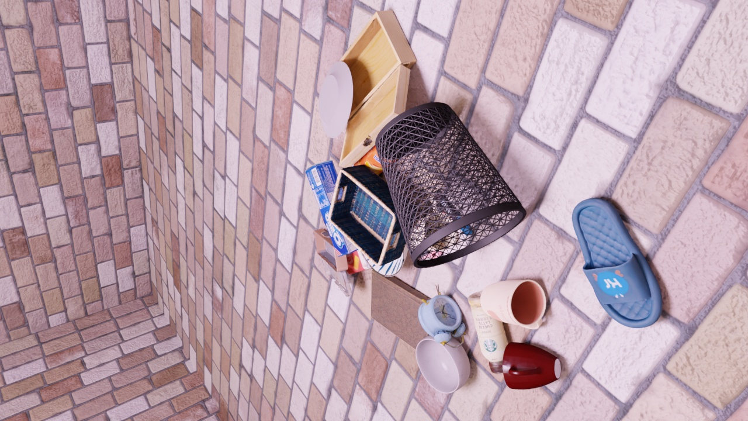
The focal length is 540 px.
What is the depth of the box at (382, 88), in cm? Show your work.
Edges: (390, 10), (341, 166)
True size across the view ≈ 35.4 cm
Size in pixels = sqrt((390 - 341)^2 + (166 - 10)^2) = 164 px
Distance = focal length * true size / size in pixels = 540 * 35.4 / 164 = 116.6 cm
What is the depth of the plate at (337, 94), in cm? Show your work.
Edges: (340, 61), (331, 138)
True size across the view ≈ 17.7 cm
Size in pixels = sqrt((340 - 331)^2 + (138 - 61)^2) = 78 px
Distance = focal length * true size / size in pixels = 540 * 17.7 / 78 = 122.5 cm
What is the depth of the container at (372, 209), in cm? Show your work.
Edges: (347, 167), (379, 265)
True size across the view ≈ 22.3 cm
Size in pixels = sqrt((379 - 347)^2 + (265 - 167)^2) = 103 px
Distance = focal length * true size / size in pixels = 540 * 22.3 / 103 = 116.9 cm
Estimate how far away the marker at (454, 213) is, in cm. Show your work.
Edges: (438, 201), (471, 234)
True size across the view ≈ 9.7 cm
Size in pixels = sqrt((471 - 438)^2 + (234 - 201)^2) = 47 px
Distance = focal length * true size / size in pixels = 540 * 9.7 / 47 = 111.4 cm
